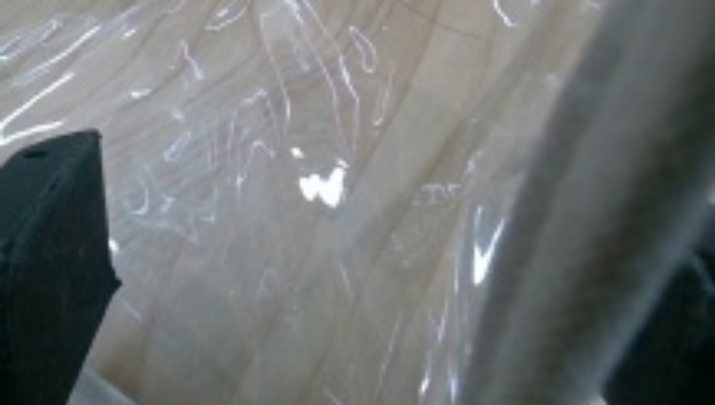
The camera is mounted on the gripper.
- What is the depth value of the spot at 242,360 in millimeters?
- Depth: 115 mm.
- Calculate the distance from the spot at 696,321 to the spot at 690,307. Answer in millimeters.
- Looks like 2 mm.
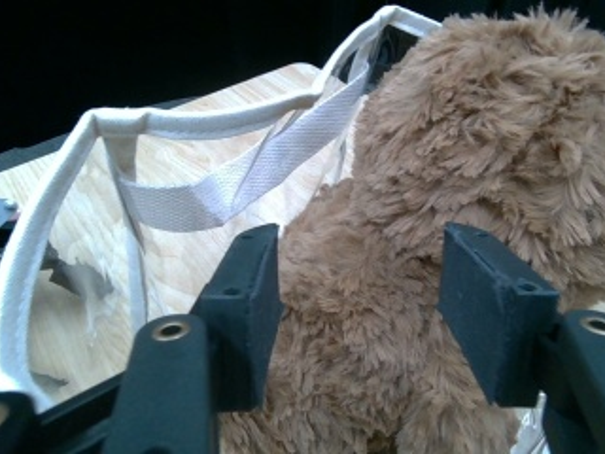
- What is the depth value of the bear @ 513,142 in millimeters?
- Depth: 127 mm.
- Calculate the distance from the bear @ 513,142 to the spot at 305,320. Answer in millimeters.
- Looks like 102 mm.
